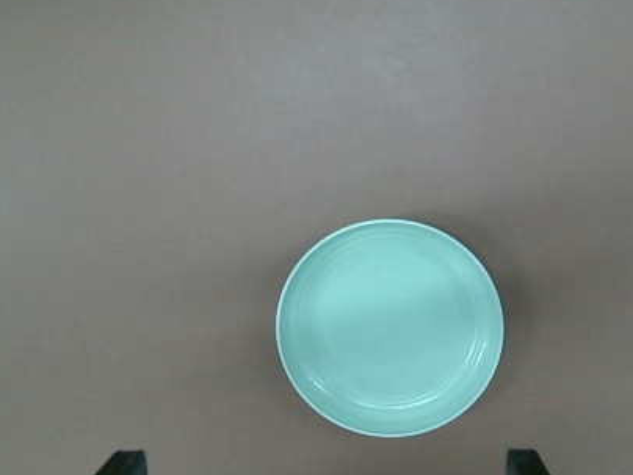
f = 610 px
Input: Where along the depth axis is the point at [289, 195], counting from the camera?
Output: 542 millimeters.
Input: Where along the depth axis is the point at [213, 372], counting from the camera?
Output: 579 millimeters.
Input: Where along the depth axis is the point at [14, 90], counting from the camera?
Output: 558 millimeters.
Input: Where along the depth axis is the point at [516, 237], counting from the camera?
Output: 521 millimeters.
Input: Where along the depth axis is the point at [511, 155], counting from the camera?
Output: 511 millimeters.
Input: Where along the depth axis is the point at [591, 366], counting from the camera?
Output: 531 millimeters.
